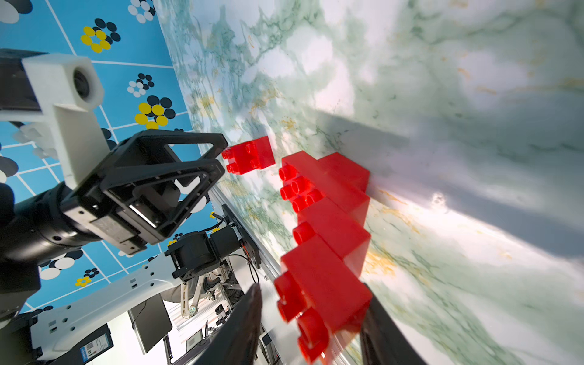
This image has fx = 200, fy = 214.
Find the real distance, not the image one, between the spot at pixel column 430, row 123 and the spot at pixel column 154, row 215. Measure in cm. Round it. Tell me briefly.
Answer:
approx 21 centimeters
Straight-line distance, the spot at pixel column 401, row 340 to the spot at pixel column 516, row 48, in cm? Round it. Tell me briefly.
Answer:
10 centimeters
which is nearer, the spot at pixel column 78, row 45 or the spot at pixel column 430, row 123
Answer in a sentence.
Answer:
That would be the spot at pixel column 430, row 123.
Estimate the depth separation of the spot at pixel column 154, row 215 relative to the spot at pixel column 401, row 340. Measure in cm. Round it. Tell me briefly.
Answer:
Roughly 11 centimeters.
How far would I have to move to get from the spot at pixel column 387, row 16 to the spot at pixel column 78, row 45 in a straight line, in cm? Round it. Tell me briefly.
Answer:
About 66 centimeters, straight-line.
